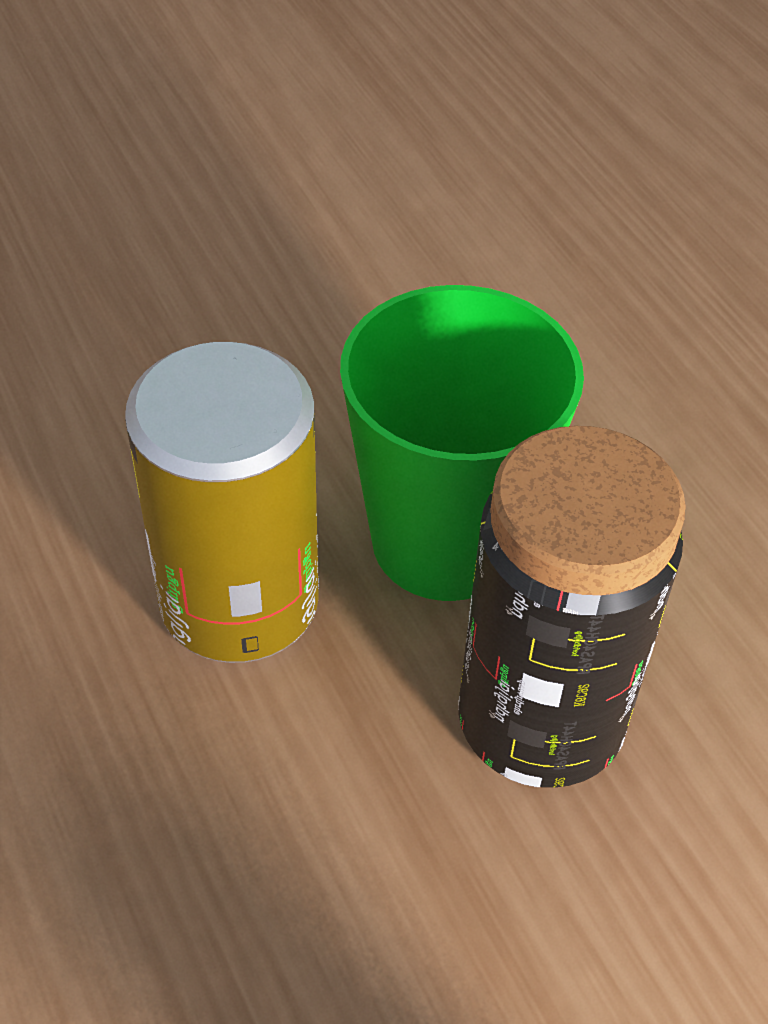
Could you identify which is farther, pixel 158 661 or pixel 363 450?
pixel 158 661

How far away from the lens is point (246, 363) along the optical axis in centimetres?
50.2

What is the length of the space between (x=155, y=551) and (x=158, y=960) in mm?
146

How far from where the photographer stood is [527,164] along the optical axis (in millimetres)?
771

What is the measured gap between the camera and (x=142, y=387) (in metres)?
0.493

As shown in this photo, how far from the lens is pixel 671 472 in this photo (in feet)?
1.476

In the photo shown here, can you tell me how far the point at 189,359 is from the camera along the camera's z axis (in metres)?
0.502

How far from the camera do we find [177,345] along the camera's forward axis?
67.8 centimetres

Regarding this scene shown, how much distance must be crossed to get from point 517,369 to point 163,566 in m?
0.162

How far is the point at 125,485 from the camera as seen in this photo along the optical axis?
0.623m

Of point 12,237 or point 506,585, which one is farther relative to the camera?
point 12,237

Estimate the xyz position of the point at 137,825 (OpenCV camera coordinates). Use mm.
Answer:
(-92, 116, 521)

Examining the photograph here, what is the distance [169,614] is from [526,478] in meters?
0.177

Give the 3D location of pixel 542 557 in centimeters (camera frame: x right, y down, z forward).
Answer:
(4.8, 1.4, 42.9)

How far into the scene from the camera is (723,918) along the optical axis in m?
0.504

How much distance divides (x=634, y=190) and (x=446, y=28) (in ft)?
0.589

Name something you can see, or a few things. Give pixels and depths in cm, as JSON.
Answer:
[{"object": "cup", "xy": [449, 401], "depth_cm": 59.0}]

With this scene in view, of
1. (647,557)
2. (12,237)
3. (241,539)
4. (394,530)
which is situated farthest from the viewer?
(12,237)
